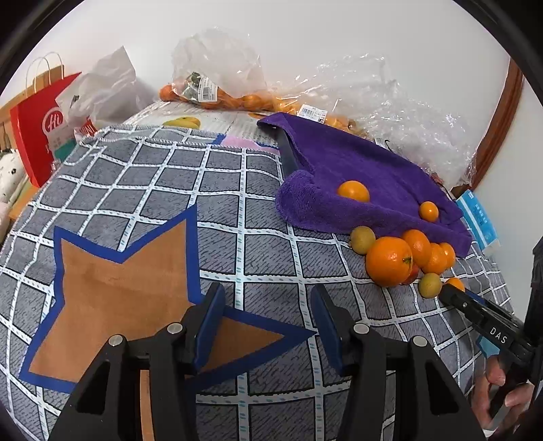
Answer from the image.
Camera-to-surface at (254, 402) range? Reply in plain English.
That's 81 mm.
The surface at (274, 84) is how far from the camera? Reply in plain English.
The depth is 367 mm.
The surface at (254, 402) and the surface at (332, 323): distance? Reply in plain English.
roughly 59 mm
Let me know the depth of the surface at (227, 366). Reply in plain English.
About 91 mm.
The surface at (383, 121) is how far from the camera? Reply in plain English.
Close to 348 mm.
